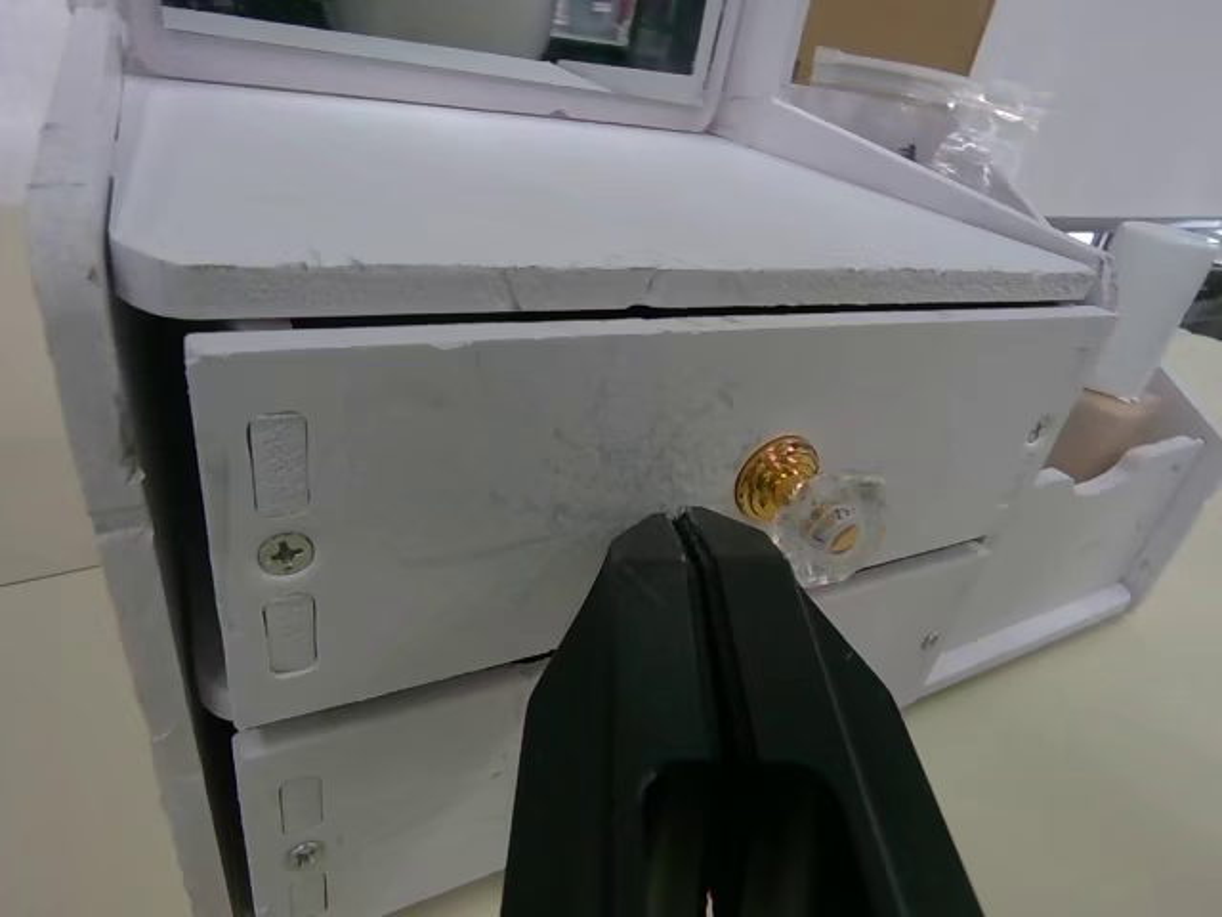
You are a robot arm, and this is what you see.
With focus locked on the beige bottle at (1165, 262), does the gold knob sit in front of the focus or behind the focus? In front of the focus.
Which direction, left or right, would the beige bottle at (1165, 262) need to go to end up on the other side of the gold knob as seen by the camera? Left.
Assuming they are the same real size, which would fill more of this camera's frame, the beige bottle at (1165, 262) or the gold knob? The gold knob.
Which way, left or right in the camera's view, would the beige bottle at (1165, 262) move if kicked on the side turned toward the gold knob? Right.
